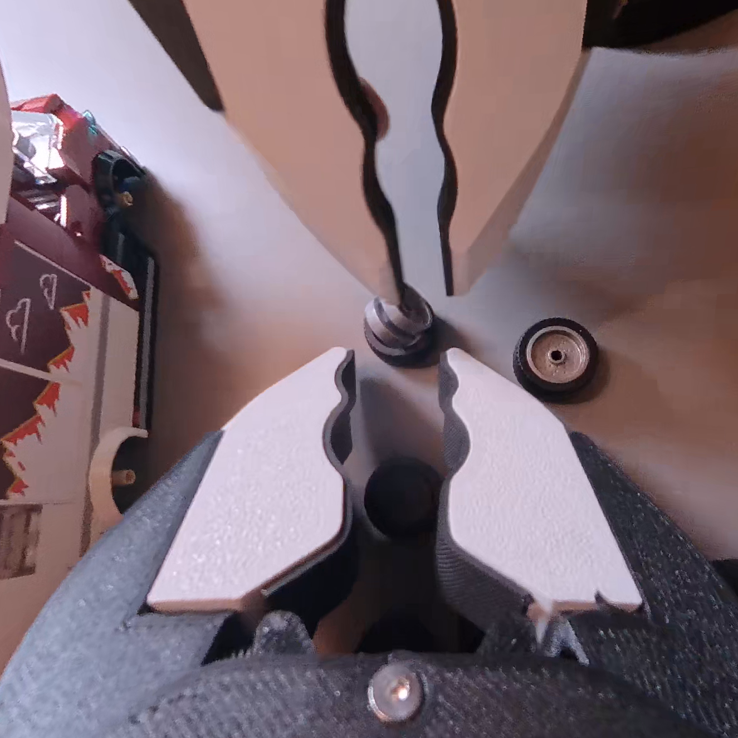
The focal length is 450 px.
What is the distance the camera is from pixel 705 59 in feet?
0.53

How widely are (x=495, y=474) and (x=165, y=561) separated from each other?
0.186ft

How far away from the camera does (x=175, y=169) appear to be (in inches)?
7.56

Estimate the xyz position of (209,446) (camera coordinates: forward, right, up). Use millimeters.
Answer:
(91, -31, -16)

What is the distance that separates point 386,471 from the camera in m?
0.14

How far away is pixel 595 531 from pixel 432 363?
84 millimetres

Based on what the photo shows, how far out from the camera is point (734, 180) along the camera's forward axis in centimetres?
14.5

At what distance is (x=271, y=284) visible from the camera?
168 mm

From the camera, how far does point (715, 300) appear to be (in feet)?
0.45

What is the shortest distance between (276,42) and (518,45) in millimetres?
40

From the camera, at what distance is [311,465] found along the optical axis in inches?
3.38

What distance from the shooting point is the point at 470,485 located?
80 millimetres

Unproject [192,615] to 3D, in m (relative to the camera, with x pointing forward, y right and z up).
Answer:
(0.062, -0.024, -0.034)

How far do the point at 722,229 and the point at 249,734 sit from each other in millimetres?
181

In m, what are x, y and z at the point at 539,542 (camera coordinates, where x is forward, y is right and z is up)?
(0.068, 0.027, -0.028)

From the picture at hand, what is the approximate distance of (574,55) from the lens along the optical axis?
75 mm

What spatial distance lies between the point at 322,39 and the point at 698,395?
0.14 m
